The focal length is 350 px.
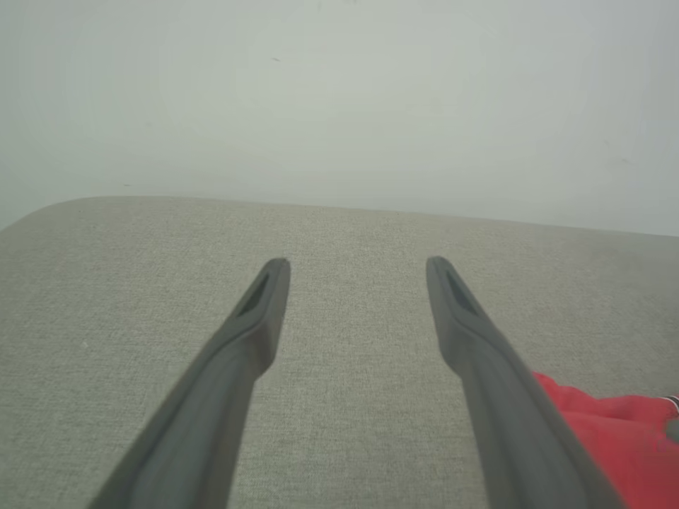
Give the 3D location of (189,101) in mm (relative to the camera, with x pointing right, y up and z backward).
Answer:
(-241, 248, -569)

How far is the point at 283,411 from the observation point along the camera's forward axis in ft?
0.74

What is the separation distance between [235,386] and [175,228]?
37.8 centimetres

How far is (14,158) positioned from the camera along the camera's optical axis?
630 millimetres

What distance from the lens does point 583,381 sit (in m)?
0.25

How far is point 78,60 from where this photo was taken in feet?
1.76

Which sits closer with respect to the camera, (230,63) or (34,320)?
(34,320)

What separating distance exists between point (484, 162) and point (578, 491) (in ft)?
2.11

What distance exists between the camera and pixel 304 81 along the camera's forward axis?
54.6 centimetres

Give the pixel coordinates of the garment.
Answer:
(626, 452)

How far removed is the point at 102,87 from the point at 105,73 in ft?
0.08

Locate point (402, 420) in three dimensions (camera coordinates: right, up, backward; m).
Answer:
(0.040, -0.107, -0.224)

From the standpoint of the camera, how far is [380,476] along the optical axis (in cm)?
19.8

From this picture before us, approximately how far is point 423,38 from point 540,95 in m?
0.22

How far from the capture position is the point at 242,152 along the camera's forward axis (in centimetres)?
61.3

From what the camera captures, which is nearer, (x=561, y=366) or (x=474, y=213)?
(x=561, y=366)

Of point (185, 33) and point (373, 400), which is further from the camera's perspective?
point (185, 33)

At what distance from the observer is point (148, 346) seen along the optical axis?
0.864ft
